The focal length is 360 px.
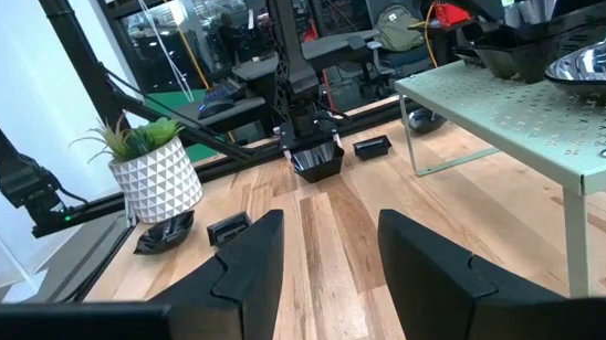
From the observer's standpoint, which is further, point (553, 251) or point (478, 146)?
point (478, 146)

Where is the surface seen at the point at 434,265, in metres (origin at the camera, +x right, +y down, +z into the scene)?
(0.026, 0.019, 0.071)

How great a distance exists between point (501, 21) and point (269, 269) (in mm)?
356

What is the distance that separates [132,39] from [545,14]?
11.794 feet

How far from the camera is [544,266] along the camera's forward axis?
30.1 centimetres

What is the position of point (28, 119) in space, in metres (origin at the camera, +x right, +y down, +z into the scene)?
(-2.041, -0.374, 2.632)

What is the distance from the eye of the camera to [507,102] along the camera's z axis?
0.939ft

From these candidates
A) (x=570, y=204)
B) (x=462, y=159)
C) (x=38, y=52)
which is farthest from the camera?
(x=38, y=52)

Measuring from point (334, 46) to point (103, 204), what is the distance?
80.7 cm

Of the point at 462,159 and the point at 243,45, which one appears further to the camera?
the point at 243,45

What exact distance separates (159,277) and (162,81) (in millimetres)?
3310

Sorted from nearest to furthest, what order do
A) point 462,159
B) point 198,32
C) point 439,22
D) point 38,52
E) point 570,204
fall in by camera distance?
point 570,204 → point 462,159 → point 439,22 → point 38,52 → point 198,32

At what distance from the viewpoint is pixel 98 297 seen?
18.82 inches

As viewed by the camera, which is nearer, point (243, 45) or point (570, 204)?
point (570, 204)

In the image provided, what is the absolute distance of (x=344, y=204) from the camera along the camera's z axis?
499 mm

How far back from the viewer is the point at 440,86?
383 millimetres

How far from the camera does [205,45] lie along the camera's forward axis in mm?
3331

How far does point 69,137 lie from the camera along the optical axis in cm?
283.8

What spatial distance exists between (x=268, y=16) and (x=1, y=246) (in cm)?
309.7

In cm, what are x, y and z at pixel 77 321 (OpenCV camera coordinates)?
(-2.2, 1.5, 3.5)

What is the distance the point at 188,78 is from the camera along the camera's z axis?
11.229 ft

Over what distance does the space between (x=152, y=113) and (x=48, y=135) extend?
2611 mm

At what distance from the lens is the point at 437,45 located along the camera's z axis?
269.0 cm
